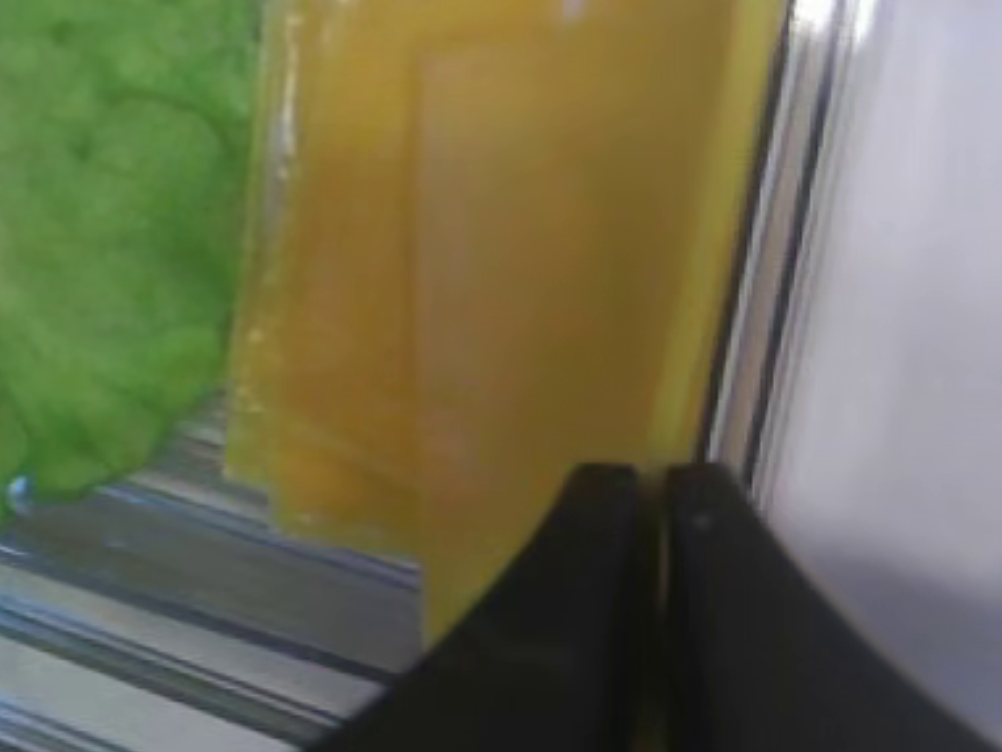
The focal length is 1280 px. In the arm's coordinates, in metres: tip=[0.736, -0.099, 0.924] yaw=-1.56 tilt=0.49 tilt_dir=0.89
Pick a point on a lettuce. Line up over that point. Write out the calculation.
Lettuce: pixel (30, 35)
Where the gripper would land: (846, 423)
Gap right in the image ≈ -0.122 m
Gap up in the image ≈ 0.058 m
Image right, in the arm's axes = (cos(yaw), sin(yaw)) = (cos(-1.56), sin(-1.56)) = (0.011, -1.000)
Image up, in the arm's axes = (-sin(yaw), cos(yaw)) = (1.000, 0.011)
Move = gap right × image right + gap up × image up = -0.122 × (0.011, -1.000) + 0.058 × (1.000, 0.011) = (0.057, 0.123) m
New position = tip + move = (0.736, -0.099) + (0.057, 0.123) = (0.793, 0.024) m
Length of the move = √(0.057² + 0.123²) = 0.136 m
Lined up to begin with (within 0.02 m)? 0.136 ≥ 0.02, so no
